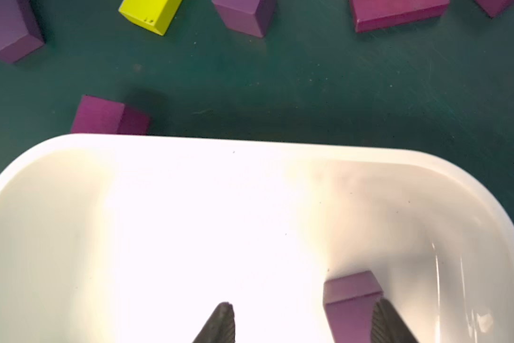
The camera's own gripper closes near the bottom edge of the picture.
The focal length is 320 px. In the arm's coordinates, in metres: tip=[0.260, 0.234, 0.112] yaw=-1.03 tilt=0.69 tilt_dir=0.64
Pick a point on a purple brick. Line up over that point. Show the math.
Purple brick: at (350, 317)
Going straight down, the gripper lands at: (310, 274)
Error right in the image: about 0.020 m
Error up in the image: about -0.015 m
Image right, in the arm's axes = (cos(yaw), sin(yaw)) = (cos(-1.03), sin(-1.03)) = (0.515, -0.857)
Image up, in the arm's axes = (-sin(yaw), cos(yaw)) = (0.857, 0.515)
Move = error right * image right + error up * image up = 0.020 * (0.515, -0.857) + (-0.015) * (0.857, 0.515) = (-0.003, -0.025) m
Target = tip + move = (0.260, 0.234) + (-0.003, -0.025) = (0.257, 0.209) m
Distance to move = sqrt((-0.003)^2 + (-0.025)^2) = 0.025 m
Lined up already (within 0.02 m)? 0.025 >= 0.02, so no
